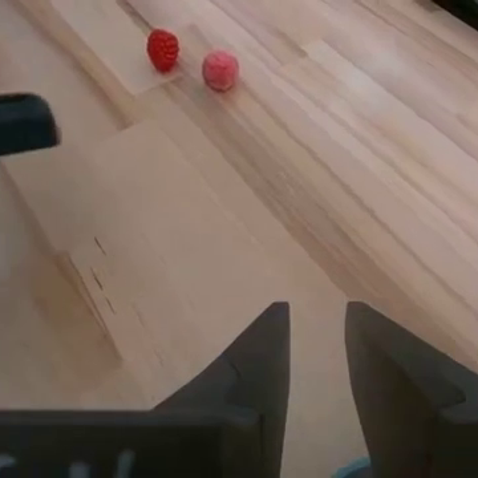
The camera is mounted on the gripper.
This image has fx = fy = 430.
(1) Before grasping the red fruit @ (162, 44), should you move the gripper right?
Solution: No.
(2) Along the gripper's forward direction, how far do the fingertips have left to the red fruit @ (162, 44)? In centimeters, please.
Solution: Close to 23.6 centimeters.
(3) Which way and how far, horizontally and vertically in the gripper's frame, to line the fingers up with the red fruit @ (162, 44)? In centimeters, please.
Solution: The gripper should go 9.5 centimeters to the left and 8.0 centimeters up.
